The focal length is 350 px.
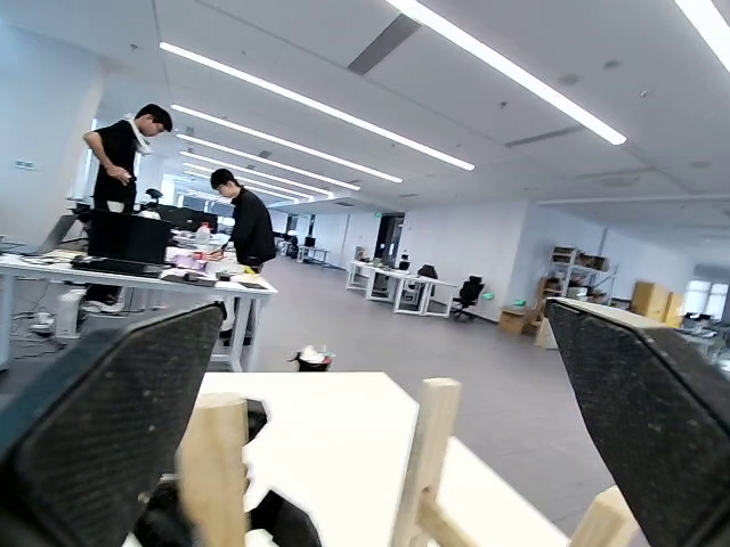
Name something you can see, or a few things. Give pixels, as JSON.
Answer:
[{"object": "leg tops", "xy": [424, 455]}]

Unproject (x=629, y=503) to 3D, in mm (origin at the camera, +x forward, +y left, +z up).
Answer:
(68, -50, -42)

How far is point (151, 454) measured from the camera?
66 millimetres

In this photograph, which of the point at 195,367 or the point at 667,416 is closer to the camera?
the point at 667,416

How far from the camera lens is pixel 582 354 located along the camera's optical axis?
0.08 m

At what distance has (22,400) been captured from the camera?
0.149 ft

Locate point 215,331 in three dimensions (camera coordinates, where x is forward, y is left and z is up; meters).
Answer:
(0.092, 0.043, -0.011)

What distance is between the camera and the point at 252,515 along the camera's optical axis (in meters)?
0.24

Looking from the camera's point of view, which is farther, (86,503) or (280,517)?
(280,517)

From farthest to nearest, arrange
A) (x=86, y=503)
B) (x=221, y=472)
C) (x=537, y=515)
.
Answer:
(x=537, y=515), (x=221, y=472), (x=86, y=503)

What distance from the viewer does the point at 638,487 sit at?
0.209 ft

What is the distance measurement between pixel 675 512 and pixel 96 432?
0.297ft

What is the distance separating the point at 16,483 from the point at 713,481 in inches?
3.55

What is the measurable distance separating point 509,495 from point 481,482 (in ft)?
0.14

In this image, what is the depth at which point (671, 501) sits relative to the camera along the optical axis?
2.18 inches

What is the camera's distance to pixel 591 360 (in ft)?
0.25

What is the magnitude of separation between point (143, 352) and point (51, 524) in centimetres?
2.8

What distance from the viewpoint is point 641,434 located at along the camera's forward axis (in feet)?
0.20
